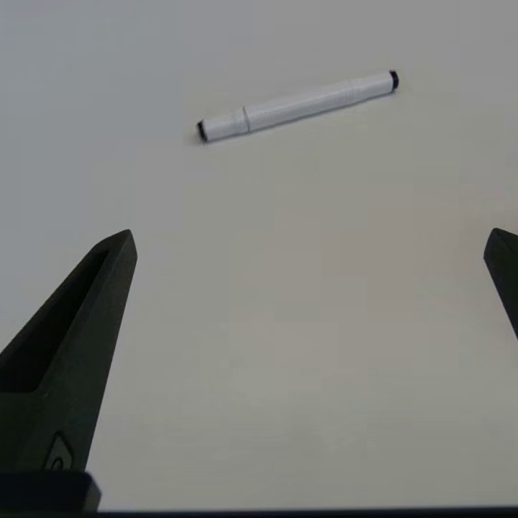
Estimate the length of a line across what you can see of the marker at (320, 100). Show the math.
True size ≈ 15.6 cm
Opposite edges: (197, 131), (398, 81)
Size in the image = sqrt((398 - 197)^2 + (131 - 81)^2) = 207 px
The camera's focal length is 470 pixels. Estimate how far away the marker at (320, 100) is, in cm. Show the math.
Distance from the camera = focal length * true size / size in the image = 470 * 15.6 / 207 = 35.4 cm
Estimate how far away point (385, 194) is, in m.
0.32
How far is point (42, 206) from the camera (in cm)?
34.5
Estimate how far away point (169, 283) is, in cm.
31.1
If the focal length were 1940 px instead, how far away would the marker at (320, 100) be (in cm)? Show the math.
Distance from the camera = focal length * true size / size in the image = 1940 * 15.6 / 207 = 146.2 cm
